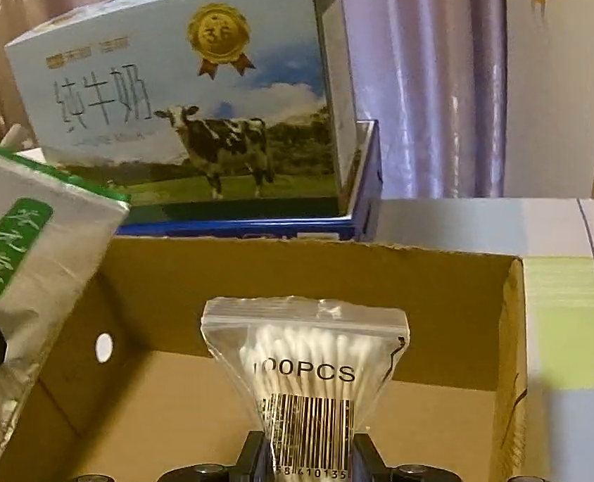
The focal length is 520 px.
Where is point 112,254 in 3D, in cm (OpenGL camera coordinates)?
(-14.7, -0.8, -40.3)

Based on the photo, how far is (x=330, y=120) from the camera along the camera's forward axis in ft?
1.287

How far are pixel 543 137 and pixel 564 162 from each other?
0.547 feet

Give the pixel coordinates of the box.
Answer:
(510, 383)

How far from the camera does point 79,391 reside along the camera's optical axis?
15.65 inches

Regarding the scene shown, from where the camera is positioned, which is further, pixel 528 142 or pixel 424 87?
pixel 424 87

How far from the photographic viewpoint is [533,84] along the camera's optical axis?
3.097 ft

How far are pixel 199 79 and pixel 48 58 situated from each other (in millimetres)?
139

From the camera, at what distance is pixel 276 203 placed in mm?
440

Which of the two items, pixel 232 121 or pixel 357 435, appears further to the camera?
pixel 232 121

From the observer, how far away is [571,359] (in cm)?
38.5

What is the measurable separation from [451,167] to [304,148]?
113.4 centimetres

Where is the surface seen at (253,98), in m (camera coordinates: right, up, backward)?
(-0.033, 0.108, -0.390)

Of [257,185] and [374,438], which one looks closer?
[374,438]

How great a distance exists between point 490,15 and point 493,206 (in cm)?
84.4

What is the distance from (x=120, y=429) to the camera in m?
0.398

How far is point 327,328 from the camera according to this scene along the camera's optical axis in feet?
0.497

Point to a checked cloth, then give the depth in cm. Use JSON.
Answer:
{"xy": [591, 362], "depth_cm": 37.8}

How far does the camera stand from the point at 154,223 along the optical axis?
0.477 m
